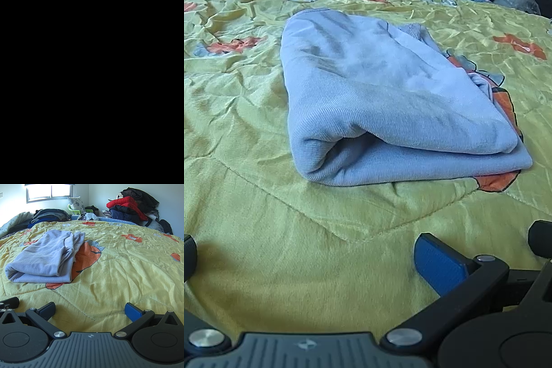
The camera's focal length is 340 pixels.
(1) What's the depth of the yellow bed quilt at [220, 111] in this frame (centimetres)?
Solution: 21.9
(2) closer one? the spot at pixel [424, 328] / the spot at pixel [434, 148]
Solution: spot at pixel [424, 328]
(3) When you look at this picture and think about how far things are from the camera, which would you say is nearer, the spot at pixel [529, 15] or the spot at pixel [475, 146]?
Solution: spot at pixel [475, 146]
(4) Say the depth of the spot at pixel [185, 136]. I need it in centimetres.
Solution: 19.0
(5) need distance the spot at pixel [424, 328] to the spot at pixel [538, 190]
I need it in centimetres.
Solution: 16.6
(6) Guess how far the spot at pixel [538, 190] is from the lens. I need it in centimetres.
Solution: 19.9
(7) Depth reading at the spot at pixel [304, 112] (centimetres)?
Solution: 17.0
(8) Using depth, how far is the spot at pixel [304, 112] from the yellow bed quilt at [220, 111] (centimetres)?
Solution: 8.8
